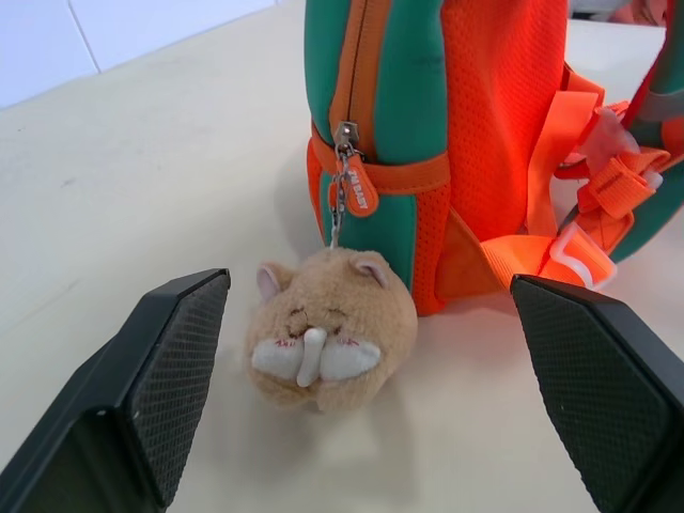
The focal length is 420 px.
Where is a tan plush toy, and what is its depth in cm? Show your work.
Pixel: (333, 328)
Edges: (252, 321), (415, 338)
Size in pixels = √((415 - 252)² + (338 - 321)²) = 164 px
Physical size ≈ 6.0 cm
Depth = focal length × physical size / size in pixels = 420 × 6.0 / 164 = 15.4 cm
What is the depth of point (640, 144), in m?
0.181
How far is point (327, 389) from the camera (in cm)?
14.5
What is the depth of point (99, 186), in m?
0.334
